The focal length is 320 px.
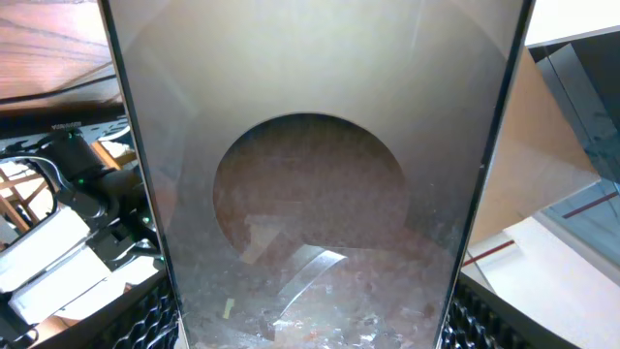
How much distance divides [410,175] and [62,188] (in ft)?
1.505

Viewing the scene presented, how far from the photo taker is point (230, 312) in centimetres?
9.2

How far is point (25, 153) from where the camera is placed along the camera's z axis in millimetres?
384

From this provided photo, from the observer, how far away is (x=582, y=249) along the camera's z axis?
1904 mm

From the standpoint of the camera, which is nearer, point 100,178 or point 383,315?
point 383,315

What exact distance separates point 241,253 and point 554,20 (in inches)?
33.02

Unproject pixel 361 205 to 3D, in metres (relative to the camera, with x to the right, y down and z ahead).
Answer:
(0.012, 0.007, 0.078)

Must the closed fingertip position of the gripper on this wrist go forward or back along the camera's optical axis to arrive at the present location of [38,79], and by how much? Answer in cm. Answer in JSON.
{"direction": "forward", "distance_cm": 24.3}

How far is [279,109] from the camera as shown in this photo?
0.070 meters

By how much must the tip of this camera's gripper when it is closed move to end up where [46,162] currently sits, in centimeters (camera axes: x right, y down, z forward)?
(-33.1, -4.9, 29.4)

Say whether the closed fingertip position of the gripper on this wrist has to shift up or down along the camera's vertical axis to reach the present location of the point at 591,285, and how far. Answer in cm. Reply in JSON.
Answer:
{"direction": "down", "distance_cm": 67.9}

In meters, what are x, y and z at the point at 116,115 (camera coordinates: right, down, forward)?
(-0.327, -0.098, 0.521)

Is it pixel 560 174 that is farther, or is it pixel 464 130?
pixel 560 174

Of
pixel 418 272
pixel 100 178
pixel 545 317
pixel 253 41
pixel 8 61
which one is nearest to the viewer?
pixel 253 41

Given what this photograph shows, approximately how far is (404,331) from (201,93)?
0.086m

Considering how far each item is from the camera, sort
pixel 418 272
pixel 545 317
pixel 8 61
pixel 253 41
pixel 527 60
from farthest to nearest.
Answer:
1. pixel 545 317
2. pixel 527 60
3. pixel 8 61
4. pixel 418 272
5. pixel 253 41

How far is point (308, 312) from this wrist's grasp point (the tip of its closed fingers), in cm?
0.8

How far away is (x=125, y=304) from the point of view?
71 mm

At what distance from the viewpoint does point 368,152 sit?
73 millimetres

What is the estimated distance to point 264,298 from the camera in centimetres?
8.9

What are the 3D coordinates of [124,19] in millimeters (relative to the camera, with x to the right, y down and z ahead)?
(-38, -32, 64)

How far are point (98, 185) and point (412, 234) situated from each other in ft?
1.427

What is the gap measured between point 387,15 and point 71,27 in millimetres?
341

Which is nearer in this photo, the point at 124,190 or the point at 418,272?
the point at 418,272

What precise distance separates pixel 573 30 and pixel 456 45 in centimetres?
77.4

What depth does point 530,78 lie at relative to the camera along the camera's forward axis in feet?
2.598

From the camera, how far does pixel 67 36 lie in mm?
295
